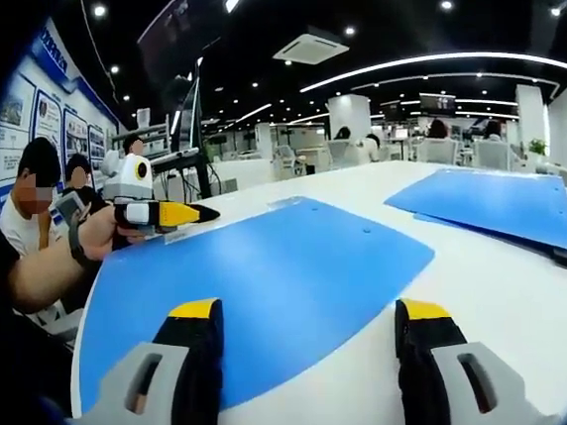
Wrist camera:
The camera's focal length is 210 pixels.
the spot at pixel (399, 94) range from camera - 480 cm
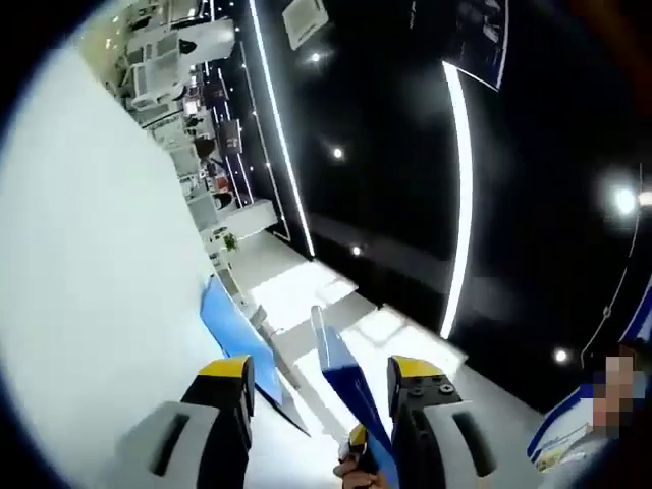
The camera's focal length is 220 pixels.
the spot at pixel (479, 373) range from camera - 193 cm
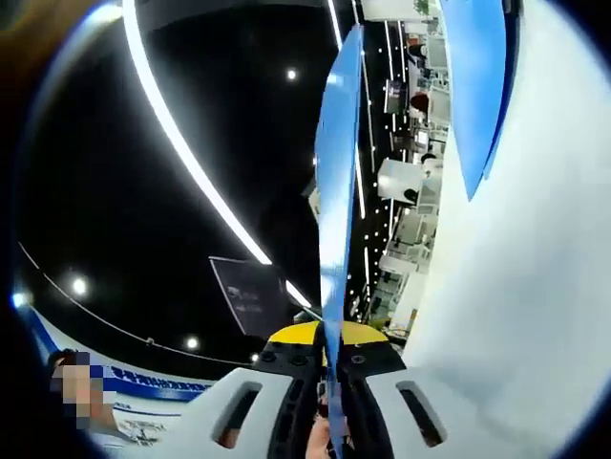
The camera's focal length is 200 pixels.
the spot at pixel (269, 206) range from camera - 290 cm
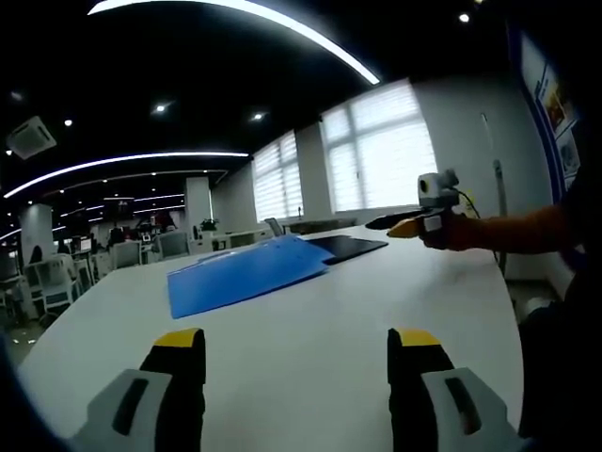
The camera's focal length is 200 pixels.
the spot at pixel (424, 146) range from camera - 187 cm
